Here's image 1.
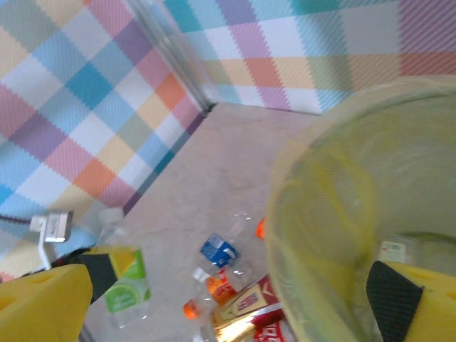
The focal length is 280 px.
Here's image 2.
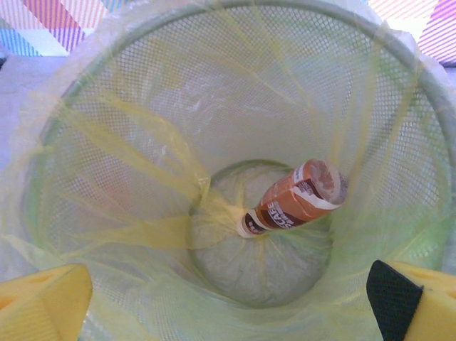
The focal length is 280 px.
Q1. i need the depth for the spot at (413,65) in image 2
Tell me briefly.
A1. 16.1 cm from the camera.

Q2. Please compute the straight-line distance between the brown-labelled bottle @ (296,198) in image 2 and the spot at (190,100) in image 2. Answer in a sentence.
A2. The distance is about 15.3 cm.

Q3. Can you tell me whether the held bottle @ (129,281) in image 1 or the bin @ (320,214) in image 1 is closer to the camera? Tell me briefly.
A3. The bin, I think.

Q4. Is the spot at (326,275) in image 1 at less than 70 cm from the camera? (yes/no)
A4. yes

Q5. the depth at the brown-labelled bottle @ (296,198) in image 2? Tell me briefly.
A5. Approximately 29.7 cm.

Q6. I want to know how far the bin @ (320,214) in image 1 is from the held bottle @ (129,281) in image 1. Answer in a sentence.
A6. It's about 26.3 cm.

